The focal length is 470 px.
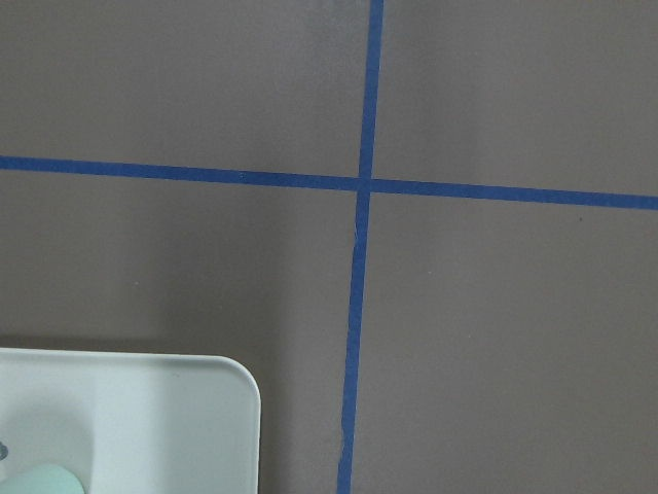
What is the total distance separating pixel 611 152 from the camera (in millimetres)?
357

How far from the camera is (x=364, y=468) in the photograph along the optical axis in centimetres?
35.7

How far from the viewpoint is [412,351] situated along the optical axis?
1.172 feet

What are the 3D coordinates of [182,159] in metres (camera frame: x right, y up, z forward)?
(-0.111, 0.065, 0.360)

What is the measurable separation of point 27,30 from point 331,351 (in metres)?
0.34

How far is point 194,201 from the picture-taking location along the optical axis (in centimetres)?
35.9

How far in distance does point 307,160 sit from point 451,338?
17.3 cm

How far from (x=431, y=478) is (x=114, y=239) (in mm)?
299

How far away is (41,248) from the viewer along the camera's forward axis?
1.181 ft

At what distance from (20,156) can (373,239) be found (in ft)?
0.91

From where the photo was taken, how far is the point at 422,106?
1.175ft

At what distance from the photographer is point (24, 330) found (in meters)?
0.36

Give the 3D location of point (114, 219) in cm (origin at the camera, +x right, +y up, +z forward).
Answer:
(-16.3, 1.9, 36.0)

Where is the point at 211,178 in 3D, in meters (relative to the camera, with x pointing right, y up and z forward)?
(-0.089, 0.050, 0.359)

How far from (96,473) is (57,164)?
0.23m

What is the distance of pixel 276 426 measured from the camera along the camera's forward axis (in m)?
0.36

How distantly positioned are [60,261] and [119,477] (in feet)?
0.55

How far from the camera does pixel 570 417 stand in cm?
35.7
